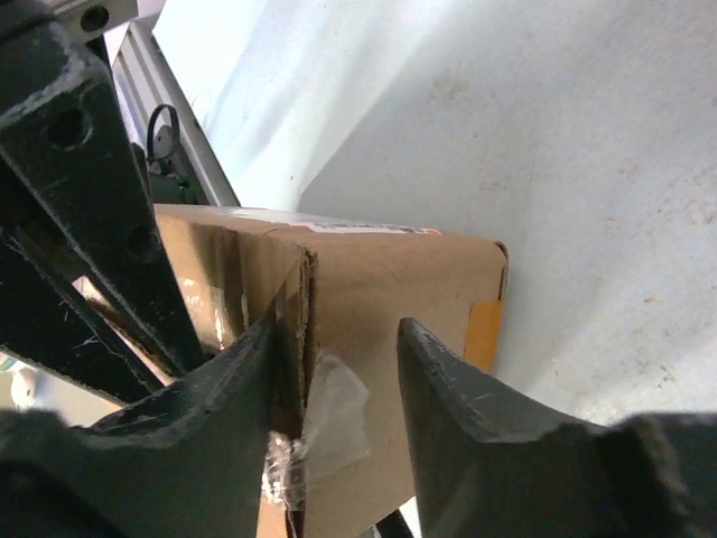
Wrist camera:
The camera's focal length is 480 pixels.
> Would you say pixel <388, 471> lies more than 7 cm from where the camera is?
yep
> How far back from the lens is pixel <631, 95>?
20.1 cm
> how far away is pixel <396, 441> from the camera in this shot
16.5 cm
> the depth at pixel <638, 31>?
20.2 cm
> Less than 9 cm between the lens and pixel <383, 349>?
nope
